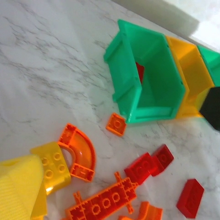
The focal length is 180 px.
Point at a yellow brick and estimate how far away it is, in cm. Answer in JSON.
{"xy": [54, 165], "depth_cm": 22.3}
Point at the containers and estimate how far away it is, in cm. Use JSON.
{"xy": [163, 87], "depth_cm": 38.6}
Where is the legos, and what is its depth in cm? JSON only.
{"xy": [109, 197], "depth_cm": 24.7}
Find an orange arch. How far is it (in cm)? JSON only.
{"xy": [79, 148], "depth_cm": 25.8}
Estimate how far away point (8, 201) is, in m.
0.069
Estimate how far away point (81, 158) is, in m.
0.254
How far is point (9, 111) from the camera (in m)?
0.237
